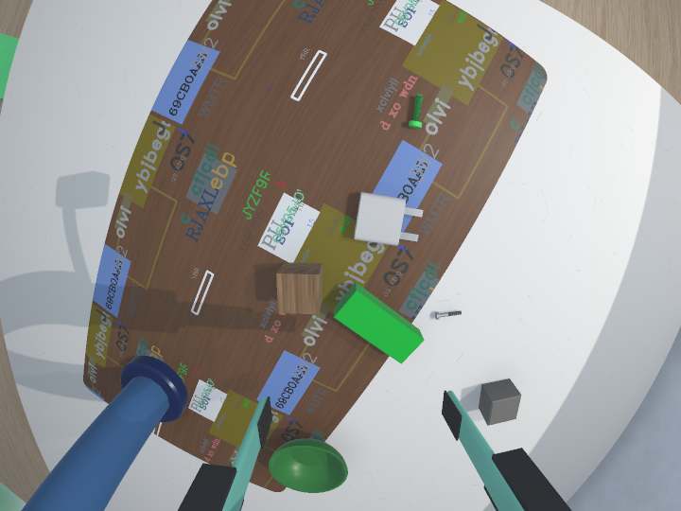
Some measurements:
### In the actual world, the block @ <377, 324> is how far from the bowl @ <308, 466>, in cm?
23.1cm

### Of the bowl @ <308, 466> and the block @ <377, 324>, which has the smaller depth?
the block

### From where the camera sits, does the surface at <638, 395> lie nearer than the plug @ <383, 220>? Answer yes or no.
no

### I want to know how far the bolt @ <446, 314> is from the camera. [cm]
30.7cm

